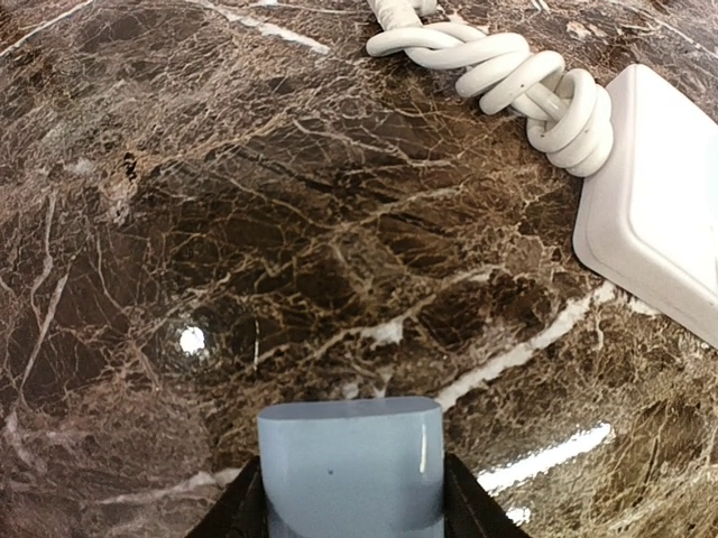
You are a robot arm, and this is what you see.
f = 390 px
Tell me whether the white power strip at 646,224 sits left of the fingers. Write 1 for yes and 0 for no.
0

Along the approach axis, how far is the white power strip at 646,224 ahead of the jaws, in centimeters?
2.0 cm.

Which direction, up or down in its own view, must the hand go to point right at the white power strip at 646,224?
Up.

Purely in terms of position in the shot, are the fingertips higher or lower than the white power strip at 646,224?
Lower.

